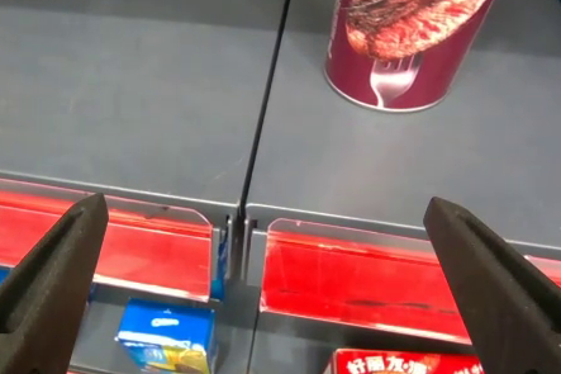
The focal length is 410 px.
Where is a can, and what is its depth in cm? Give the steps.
Location: (400, 39)
Endpoints: (327, 52), (466, 52)
Apparent size = 466 − 327 = 139 px
True size ≈ 6.8 cm
Distance from the camera = focal length × true size / apparent size = 410 × 6.8 / 139 = 20.1 cm
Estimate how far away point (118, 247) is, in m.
0.196
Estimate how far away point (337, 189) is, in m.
0.194
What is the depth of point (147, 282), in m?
0.204
